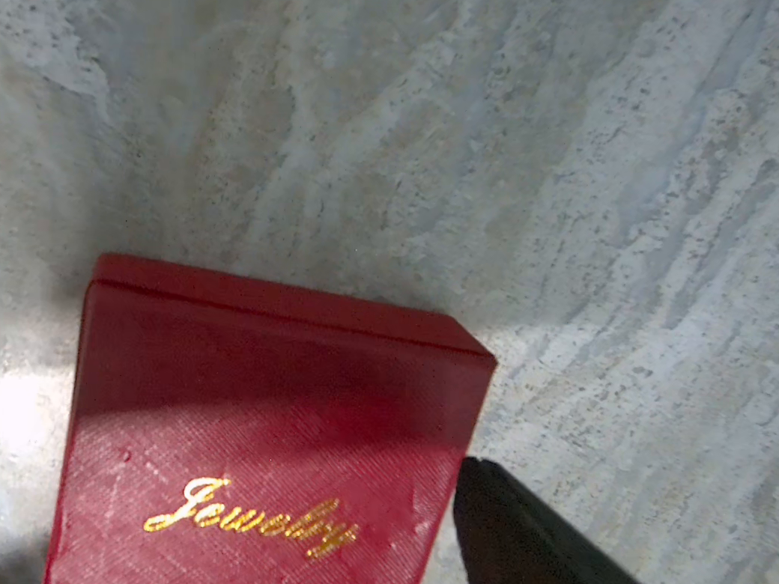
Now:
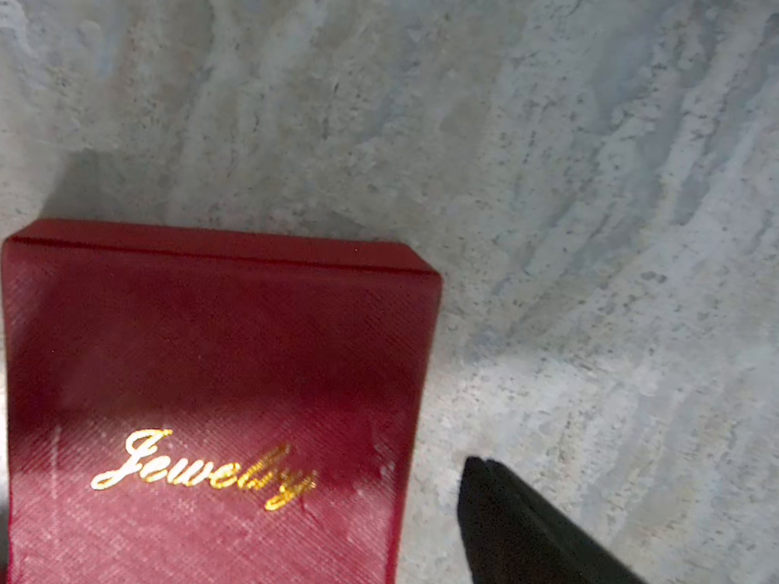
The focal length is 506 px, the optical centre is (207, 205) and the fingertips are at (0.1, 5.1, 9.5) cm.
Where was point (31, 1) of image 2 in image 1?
[115, 71]
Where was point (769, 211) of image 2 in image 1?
[739, 322]
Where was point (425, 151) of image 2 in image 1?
[469, 249]
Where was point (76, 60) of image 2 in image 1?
[153, 133]
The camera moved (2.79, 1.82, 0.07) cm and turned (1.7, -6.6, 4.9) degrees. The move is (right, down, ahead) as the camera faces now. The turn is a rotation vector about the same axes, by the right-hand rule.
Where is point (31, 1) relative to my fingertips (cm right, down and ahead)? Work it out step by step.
In image 1: (115, 71)
Lens distortion: small
With the camera's turn undone = (115, 71) rotated by (-1.7, 6.6, -4.9) degrees = (164, 95)
Shift in x = 164 − 31 = 133 px
Pixels from centre = 164 − 207 = -43 px
Depth = (focal length × move right − pixels from centre × move ahead) / shift = (506 × 2.79 − (-43) × 0.07) / 133 = (1411.74 − (-3.01)) / 133 = 1414.75 / 133 = 10.6 cm
Right of the camera ≈ -3.7 cm
Down from the camera ≈ -4.0 cm
From the fingertips = (right, down, depth) − fingertips = (-3.7, -4.0, 10.6) − (0.1, 5.1, 9.5) = (-3.8, -9.1, 1.1) cm
Between the fingers? no
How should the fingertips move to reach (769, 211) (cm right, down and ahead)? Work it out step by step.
In image 1: (739, 322)
Lens distortion: small
With the camera's turn undone = (739, 322) rotated by (-1.7, 6.6, -4.9) degrees = (894, 301)
Shift in x = 894 − 769 = 125 px
Pixels from centre = 894 − 207 = 687 px
Depth = (focal length × move right − pixels from centre × move ahead) / shift = (506 × 2.79 − 687 × 0.07) / 125 = (1411.74 − 48.09) / 125 = 1363.65 / 125 = 10.9 cm
Right of the camera = (x − centre x) × depth / focal length = (769 − 207) × 10.9 / 506 = 12.1 cm
Down from the camera = (y − centre y) × depth / focal length = (211 − 205) × 10.9 / 506 = 0.1 cm
From the fingertips = (right, down, depth) − fingertips = (12.1, 0.1, 10.9) − (0.1, 5.1, 9.5) = (12.0, -5.0, 1.4) cm
Between the fingers? no
